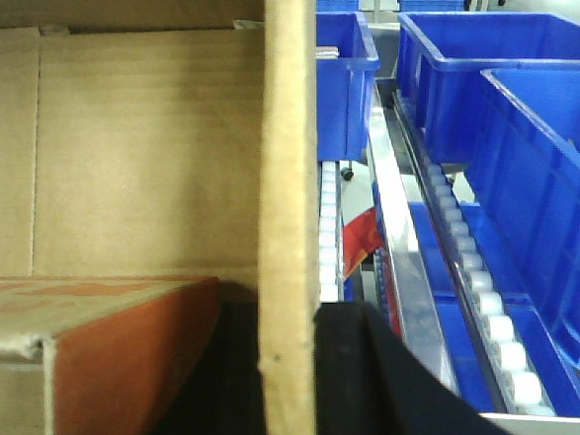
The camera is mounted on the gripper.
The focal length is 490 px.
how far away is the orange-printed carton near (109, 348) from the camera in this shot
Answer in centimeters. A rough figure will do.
11 cm.
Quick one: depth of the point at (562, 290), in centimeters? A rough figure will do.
46 cm.
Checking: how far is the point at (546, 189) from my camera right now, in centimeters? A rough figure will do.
49 cm.
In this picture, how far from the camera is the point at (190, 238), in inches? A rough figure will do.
10 in.
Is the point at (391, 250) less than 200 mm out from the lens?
No.
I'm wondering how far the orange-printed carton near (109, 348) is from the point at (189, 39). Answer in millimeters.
199 mm.
